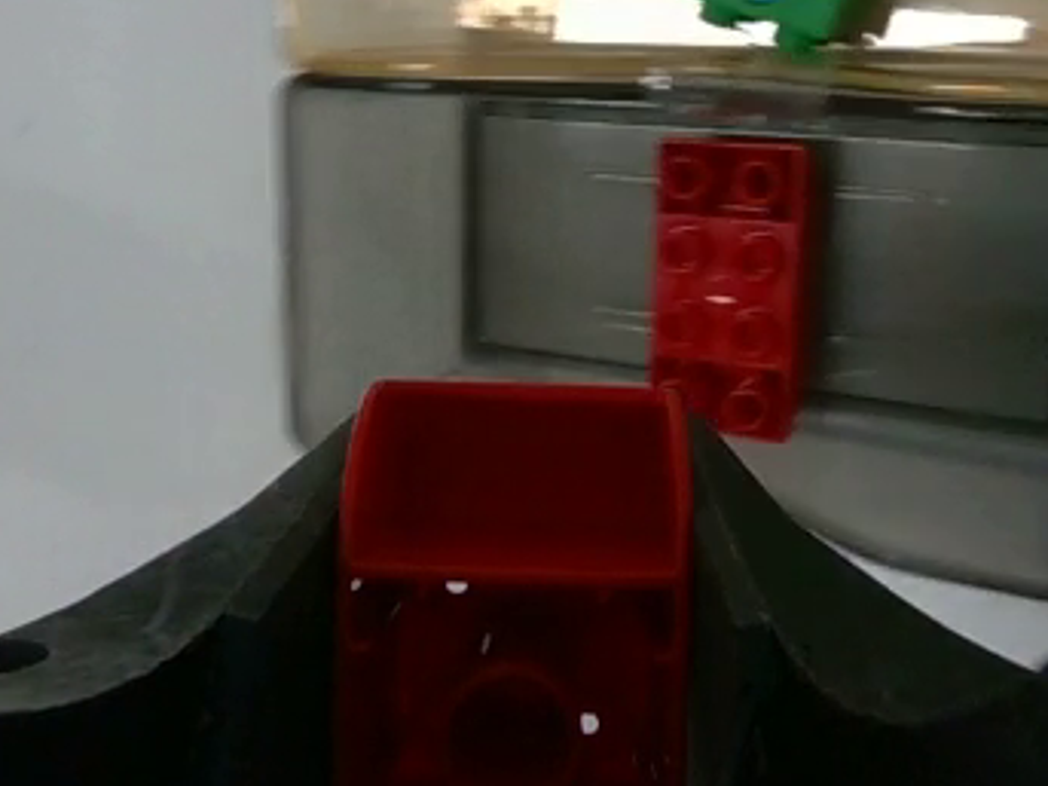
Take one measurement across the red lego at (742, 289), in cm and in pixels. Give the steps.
Physical size ≈ 3.3 cm
Endpoints: (656, 286), (808, 292)
Apparent size = √((808 − 656)² + (292 − 286)²) = 152 px
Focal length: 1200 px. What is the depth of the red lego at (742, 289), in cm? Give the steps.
Distance from the camera = focal length × physical size / apparent size = 1200 × 3.3 / 152 = 26.1 cm
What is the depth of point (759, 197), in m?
0.249
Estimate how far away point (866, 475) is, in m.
0.270
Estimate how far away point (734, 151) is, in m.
0.251
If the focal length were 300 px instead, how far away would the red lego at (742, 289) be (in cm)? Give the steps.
Distance from the camera = focal length × physical size / apparent size = 300 × 3.3 / 152 = 6.5 cm
